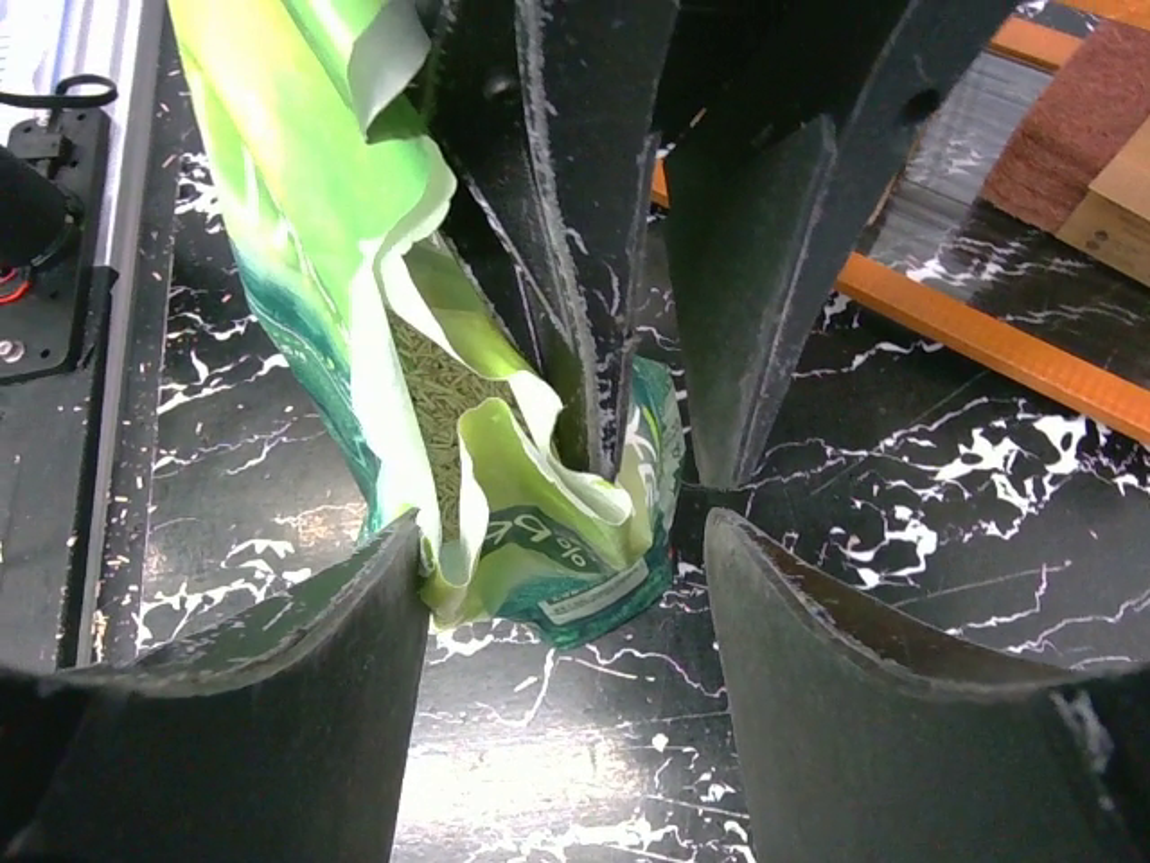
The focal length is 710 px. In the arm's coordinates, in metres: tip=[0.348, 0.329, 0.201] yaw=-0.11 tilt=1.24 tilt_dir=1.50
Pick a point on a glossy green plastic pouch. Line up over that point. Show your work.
Glossy green plastic pouch: at (333, 180)
Spot straight below the gripper: (629, 628)
Error right in the picture ≈ -0.047 m
Error up in the picture ≈ 0.070 m
Picture right, in the arm's axes = (cos(yaw), sin(yaw)) = (cos(-0.11), sin(-0.11)) = (0.994, -0.110)
Picture up, in the arm's axes = (-sin(yaw), cos(yaw)) = (0.110, 0.994)
Move = error right × picture right + error up × picture up = -0.047 × (0.994, -0.110) + 0.070 × (0.110, 0.994) = (-0.039, 0.075) m
Goal = tip + move = (0.348, 0.329) + (-0.039, 0.075) = (0.309, 0.404) m
Length of the move = √((-0.039)² + 0.075²) = 0.085 m
Lined up before the move (within 0.02 m)? 0.085 ≥ 0.02, so no
